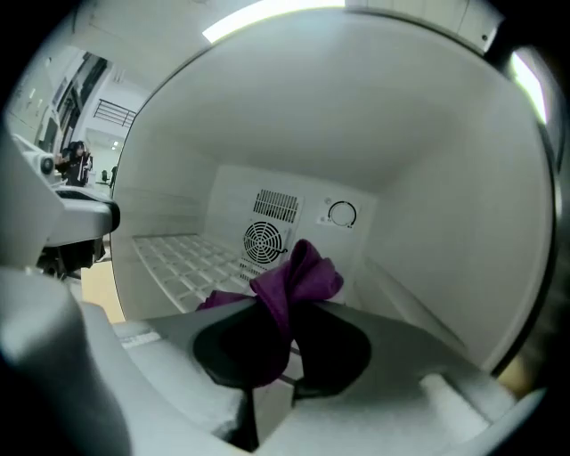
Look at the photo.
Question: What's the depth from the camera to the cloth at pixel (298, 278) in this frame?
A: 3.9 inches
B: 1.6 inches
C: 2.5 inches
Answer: A

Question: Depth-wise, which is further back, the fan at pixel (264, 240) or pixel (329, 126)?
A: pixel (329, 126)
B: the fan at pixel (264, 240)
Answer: B

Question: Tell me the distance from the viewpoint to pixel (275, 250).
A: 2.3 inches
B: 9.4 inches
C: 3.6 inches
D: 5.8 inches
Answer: B

